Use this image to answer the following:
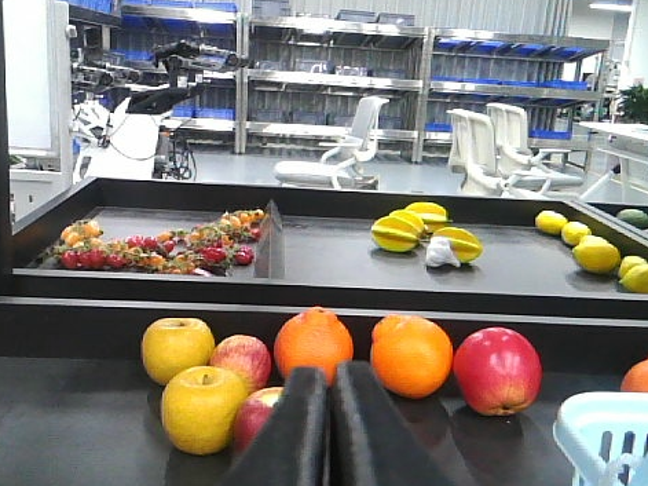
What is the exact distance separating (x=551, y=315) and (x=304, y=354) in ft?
1.290

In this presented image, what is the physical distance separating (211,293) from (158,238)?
1.355 feet

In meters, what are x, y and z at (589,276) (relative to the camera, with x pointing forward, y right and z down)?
(1.264, 0.489, 0.061)

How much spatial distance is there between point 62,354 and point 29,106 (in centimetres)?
74.1

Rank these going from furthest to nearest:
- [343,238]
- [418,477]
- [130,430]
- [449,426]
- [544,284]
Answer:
[343,238] → [544,284] → [449,426] → [130,430] → [418,477]

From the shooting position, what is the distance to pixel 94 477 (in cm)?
58.9

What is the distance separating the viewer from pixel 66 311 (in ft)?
2.612

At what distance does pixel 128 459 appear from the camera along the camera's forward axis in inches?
24.28

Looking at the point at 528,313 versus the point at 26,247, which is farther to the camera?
the point at 26,247

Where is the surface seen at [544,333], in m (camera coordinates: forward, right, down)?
(0.845, 0.271, 0.112)

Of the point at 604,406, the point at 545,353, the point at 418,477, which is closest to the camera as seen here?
the point at 418,477

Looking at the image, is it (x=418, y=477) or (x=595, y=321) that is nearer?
(x=418, y=477)

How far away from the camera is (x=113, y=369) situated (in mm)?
792

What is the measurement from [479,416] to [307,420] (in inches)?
26.94

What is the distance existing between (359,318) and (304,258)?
1.472ft

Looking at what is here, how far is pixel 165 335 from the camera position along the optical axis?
73.6cm

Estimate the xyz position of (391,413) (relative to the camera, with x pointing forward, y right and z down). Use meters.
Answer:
(0.105, 0.010, 0.026)

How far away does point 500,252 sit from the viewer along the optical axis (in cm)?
137.8

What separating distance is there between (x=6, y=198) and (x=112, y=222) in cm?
57.2

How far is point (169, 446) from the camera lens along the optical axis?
643 mm

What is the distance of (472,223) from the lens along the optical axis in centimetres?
160.1

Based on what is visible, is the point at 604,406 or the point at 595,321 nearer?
the point at 604,406

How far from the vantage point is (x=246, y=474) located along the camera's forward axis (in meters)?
0.084
